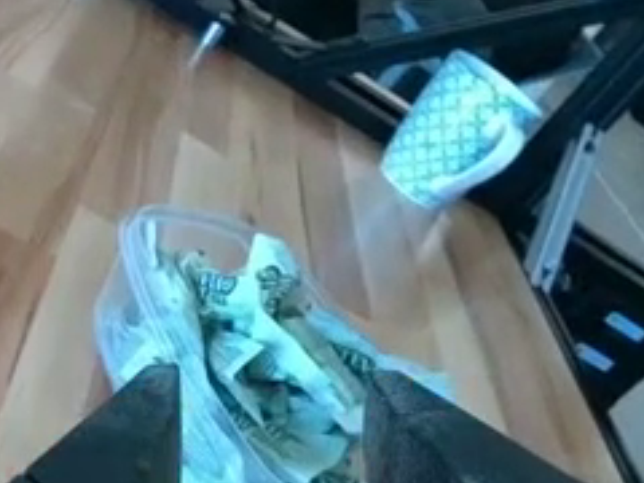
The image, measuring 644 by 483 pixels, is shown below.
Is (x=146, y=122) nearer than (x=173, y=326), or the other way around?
(x=173, y=326)

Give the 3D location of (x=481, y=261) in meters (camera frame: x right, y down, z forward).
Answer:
(0.120, 0.016, 0.691)

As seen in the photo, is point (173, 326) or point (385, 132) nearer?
point (173, 326)

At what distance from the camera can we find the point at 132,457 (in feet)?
0.256

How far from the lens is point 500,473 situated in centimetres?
8.0

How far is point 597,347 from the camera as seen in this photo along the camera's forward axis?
0.881 metres

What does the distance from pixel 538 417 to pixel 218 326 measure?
293 millimetres

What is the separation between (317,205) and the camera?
22.73 inches

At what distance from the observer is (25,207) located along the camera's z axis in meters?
0.368

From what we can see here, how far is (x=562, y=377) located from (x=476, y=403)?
135mm

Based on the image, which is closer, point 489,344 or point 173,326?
point 173,326

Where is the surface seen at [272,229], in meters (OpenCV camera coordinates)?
(-0.030, -0.007, 0.503)

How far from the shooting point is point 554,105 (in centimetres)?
77.6

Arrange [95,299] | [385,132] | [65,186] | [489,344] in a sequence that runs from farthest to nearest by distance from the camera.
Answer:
1. [385,132]
2. [489,344]
3. [65,186]
4. [95,299]

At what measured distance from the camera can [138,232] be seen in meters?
0.301

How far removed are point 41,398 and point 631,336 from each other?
0.710 metres

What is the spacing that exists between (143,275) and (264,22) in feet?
1.635

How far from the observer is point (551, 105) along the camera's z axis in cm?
77.5

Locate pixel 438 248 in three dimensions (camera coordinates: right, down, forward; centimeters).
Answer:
(8.2, 0.5, 65.3)

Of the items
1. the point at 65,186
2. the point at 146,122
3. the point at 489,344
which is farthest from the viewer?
the point at 489,344

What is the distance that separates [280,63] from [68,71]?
274 mm

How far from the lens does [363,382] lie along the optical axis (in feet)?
1.029

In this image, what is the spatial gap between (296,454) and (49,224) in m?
0.159
